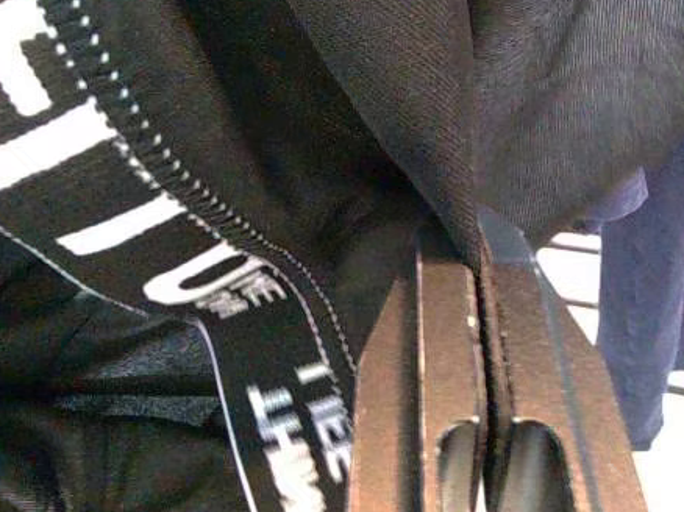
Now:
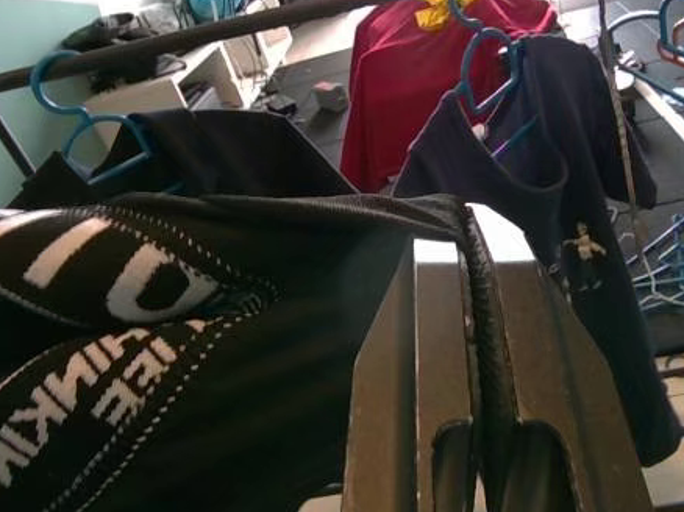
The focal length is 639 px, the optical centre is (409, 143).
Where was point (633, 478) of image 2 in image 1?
on the gripper
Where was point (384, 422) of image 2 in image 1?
on the gripper
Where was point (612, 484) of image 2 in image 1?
on the gripper
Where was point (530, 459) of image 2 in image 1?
on the gripper
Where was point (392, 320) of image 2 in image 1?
on the gripper
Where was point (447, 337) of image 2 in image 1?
on the gripper
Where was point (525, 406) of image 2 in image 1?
on the gripper
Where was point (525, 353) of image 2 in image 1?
on the gripper
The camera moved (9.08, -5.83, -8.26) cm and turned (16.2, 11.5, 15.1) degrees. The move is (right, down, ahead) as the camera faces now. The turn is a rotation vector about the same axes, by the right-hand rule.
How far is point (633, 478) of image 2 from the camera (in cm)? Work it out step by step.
In image 1: it moves with the camera, so can't triangulate
Estimated depth ≈ 6.5 cm
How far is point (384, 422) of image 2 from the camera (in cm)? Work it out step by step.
In image 1: it moves with the camera, so can't triangulate
Estimated depth ≈ 6.9 cm
